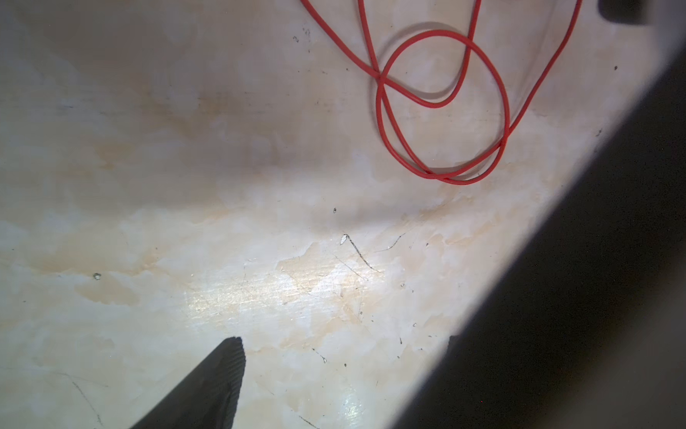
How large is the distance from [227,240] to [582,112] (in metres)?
0.314

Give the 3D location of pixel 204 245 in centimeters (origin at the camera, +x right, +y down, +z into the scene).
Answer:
(-8.4, 1.7, 15.7)

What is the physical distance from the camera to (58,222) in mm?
132

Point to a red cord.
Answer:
[380,82]

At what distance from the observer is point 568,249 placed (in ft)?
0.879

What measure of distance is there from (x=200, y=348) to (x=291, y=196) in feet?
0.359

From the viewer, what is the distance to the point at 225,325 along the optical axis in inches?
6.78

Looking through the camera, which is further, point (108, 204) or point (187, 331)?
point (187, 331)

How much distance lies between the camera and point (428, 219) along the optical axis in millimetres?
205

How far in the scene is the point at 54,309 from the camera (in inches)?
5.54

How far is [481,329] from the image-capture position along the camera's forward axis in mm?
253

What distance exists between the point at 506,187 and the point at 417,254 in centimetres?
9.7

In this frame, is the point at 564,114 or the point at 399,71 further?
the point at 564,114

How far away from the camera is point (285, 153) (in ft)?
0.523

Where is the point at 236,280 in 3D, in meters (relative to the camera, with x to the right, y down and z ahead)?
(-0.069, 0.039, 0.168)

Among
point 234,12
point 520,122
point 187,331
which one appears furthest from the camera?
point 520,122

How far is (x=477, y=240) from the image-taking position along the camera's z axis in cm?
22.6
